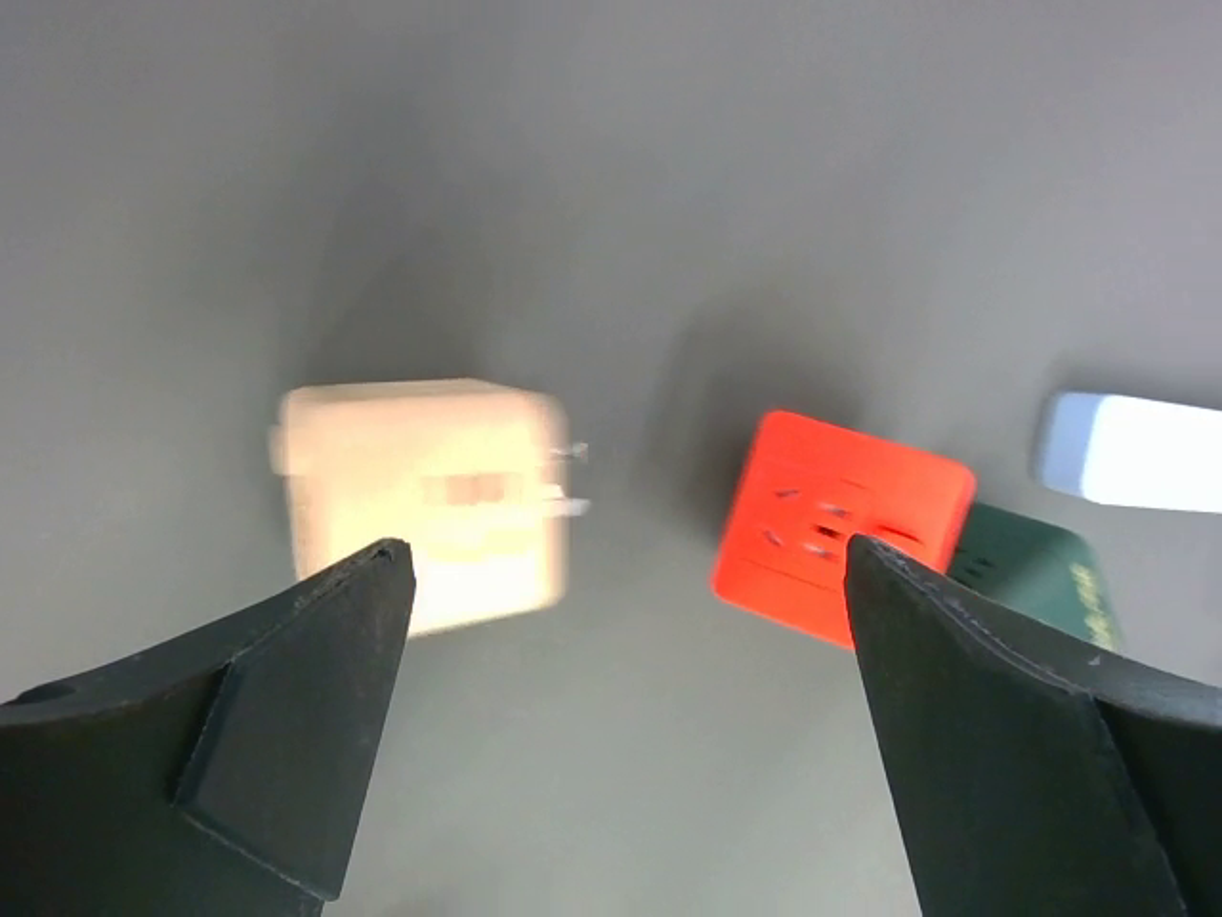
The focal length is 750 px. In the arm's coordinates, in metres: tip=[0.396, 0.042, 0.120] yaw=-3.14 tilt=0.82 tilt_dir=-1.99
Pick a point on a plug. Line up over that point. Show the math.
Plug: at (821, 486)
Going straight down, the gripper lands at: (555, 512)
Gap right in the image ~ 0.076 m
Gap up in the image ~ 0.002 m
Image right, in the arm's axes = (cos(yaw), sin(yaw)) = (cos(-3.14), sin(-3.14)) = (-1.000, -0.002)
Image up, in the arm's axes = (-sin(yaw), cos(yaw)) = (0.002, -1.000)
Move = gap right * image right + gap up * image up = 0.076 * (-1.000, -0.002) + 0.002 * (0.002, -1.000) = (-0.076, -0.002) m
New position = tip + move = (0.396, 0.042) + (-0.076, -0.002) = (0.320, 0.040) m
Distance to move = sqrt((-0.076)**2 + (-0.002)**2) = 0.076 m
Lined up to begin with (within 0.02 m)? 0.076 >= 0.02, so no
